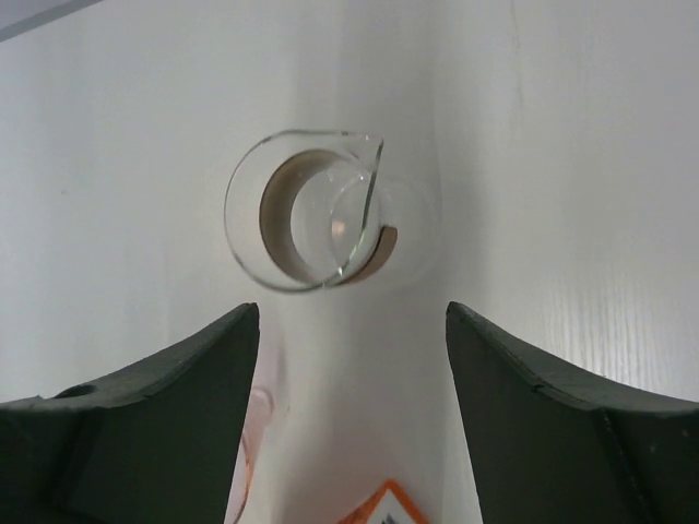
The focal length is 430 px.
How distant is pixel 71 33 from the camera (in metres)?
0.427

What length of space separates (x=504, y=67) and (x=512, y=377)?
263 millimetres

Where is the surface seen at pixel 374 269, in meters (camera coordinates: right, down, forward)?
(0.014, 0.003, 0.313)

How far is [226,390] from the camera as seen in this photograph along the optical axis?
11.2 centimetres

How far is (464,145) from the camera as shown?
295 millimetres

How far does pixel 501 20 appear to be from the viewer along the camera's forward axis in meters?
0.287

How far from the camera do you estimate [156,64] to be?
1.278ft

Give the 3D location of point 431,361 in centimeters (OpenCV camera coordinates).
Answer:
(5.5, 6.9, 30.1)

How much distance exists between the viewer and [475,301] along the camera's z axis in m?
0.291

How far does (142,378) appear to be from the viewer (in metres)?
0.083

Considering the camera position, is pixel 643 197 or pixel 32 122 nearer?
pixel 643 197

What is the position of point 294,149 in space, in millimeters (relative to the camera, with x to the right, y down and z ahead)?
(-48, -92, 340)

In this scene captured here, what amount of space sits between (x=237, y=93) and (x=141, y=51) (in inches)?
4.74

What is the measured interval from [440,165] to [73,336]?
389 mm

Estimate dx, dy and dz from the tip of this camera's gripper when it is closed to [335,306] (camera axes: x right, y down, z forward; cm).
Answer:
(-1.3, 1.5, 17.7)

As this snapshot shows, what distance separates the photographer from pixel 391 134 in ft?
1.025

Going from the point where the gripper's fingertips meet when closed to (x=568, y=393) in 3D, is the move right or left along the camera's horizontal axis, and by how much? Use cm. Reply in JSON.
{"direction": "right", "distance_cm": 3.7}

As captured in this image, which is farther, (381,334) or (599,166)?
(381,334)

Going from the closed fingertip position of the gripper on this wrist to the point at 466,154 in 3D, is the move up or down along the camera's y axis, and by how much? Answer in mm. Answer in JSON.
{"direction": "up", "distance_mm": 93}

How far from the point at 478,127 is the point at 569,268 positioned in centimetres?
11.1

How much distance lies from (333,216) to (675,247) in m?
0.223

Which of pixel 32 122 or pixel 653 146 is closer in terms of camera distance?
pixel 653 146

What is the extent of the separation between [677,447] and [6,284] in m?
0.583

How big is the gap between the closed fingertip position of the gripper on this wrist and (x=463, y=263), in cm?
16.4

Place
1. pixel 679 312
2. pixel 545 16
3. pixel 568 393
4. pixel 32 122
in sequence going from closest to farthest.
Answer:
pixel 568 393, pixel 679 312, pixel 545 16, pixel 32 122

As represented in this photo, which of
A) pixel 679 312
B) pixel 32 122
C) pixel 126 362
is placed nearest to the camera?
pixel 679 312

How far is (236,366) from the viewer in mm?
121
